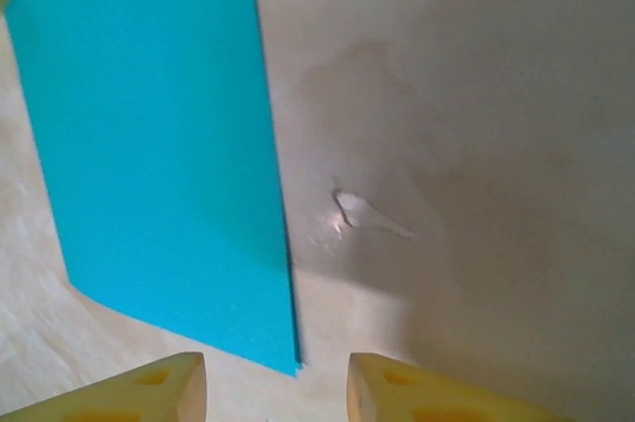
| axial distance tip to the teal paper @ (132, 17) | 4.9 centimeters |
| side shift to align with the teal paper @ (132, 17) | left: 3.3 centimeters |
